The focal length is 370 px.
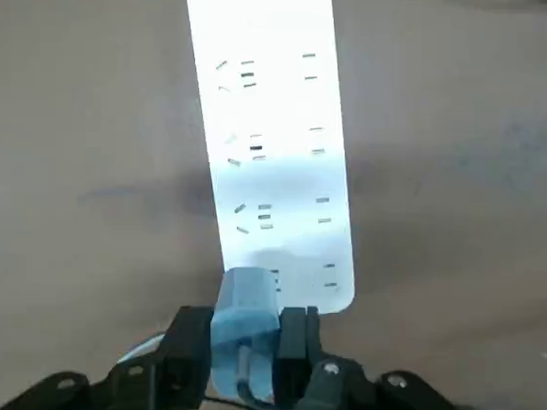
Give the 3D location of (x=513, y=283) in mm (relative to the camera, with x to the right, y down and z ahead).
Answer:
(168, 55, 253)

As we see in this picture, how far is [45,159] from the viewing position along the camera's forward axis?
0.235 m

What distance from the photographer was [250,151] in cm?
21.6

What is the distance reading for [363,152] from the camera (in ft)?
0.777

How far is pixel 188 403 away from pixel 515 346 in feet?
0.841

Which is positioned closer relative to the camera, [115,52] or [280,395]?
[280,395]

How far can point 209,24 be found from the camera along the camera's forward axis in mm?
207

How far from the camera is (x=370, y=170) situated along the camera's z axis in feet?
0.783

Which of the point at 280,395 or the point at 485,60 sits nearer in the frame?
the point at 280,395

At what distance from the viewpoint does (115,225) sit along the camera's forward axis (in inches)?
9.58

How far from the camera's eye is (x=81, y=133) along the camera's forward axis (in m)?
0.233

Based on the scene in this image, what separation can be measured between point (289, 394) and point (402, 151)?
17.4 centimetres

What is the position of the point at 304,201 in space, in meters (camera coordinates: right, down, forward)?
(0.018, -0.002, 0.220)

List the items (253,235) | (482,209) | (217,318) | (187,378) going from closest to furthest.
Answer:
(187,378)
(217,318)
(253,235)
(482,209)

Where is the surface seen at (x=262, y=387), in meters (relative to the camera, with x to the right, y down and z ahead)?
(-0.004, 0.067, 0.131)

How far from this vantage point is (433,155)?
0.238 m

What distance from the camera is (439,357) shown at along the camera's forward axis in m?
0.263

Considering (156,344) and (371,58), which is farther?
(156,344)

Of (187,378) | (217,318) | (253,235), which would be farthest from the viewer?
(253,235)

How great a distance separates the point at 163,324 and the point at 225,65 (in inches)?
7.03

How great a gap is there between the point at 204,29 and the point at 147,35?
0.042 metres

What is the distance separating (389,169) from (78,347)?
251 mm

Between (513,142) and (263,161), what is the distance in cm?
16.4
